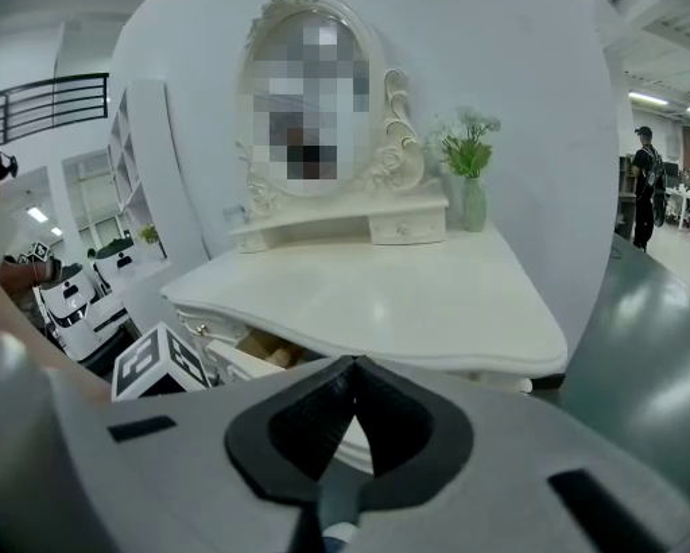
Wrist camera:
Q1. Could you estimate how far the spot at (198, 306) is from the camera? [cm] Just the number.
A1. 41.4

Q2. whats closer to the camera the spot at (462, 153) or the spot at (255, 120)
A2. spot at (462, 153)

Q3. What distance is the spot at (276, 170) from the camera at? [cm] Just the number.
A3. 61.7

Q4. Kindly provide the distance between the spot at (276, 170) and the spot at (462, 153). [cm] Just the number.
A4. 56.7

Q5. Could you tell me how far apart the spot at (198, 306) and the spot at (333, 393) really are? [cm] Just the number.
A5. 46.7

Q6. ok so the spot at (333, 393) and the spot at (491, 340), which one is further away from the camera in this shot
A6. spot at (491, 340)

